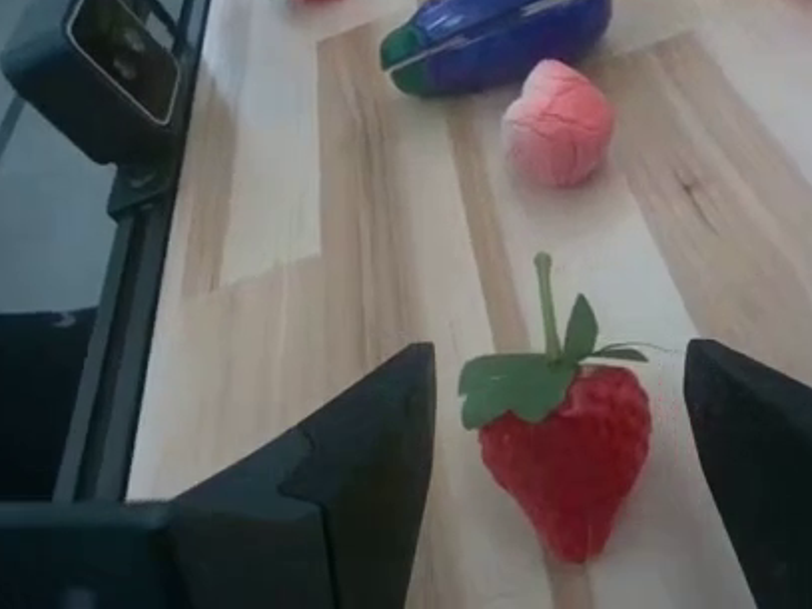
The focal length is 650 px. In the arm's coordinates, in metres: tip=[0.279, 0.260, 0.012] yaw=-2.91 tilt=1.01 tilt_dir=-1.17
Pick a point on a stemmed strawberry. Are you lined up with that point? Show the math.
Stemmed strawberry: at (559, 434)
Going straight down, the gripper lands at: (567, 369)
Error right in the picture ≈ -0.002 m
Error up in the picture ≈ -0.010 m
Picture right, in the arm's axes = (cos(yaw), sin(yaw)) = (cos(-2.91), sin(-2.91)) = (-0.973, -0.230)
Picture up, in the arm's axes = (-sin(yaw), cos(yaw)) = (0.230, -0.973)
Move = error right × picture right + error up × picture up = -0.002 × (-0.973, -0.230) + (-0.010) × (0.230, -0.973) = (0.000, 0.010) m
Goal = tip + move = (0.279, 0.260) + (0.000, 0.010) = (0.279, 0.270) m
Distance to move = √(0.000² + 0.010²) = 0.010 m
Lined up (within 0.02 m)? 0.010 < 0.02, so yes
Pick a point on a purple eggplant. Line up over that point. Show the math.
Purple eggplant: at (503, 18)
Going straight down, the gripper lands at: (567, 369)
Error right in the picture ≈ -0.014 m
Error up in the picture ≈ 0.116 m
Picture right, in the arm's axes = (cos(yaw), sin(yaw)) = (cos(-2.91), sin(-2.91)) = (-0.973, -0.230)
Picture up, in the arm's axes = (-sin(yaw), cos(yaw)) = (0.230, -0.973)
Move = error right × picture right + error up × picture up = -0.014 × (-0.973, -0.230) + 0.116 × (0.230, -0.973) = (0.040, -0.110) m
Goal = tip + move = (0.279, 0.260) + (0.040, -0.110) = (0.319, 0.150) m
Distance to move = √(0.040² + (-0.110)²) = 0.117 m
Lined up before the move (within 0.02 m)? 0.117 ≥ 0.02, so no
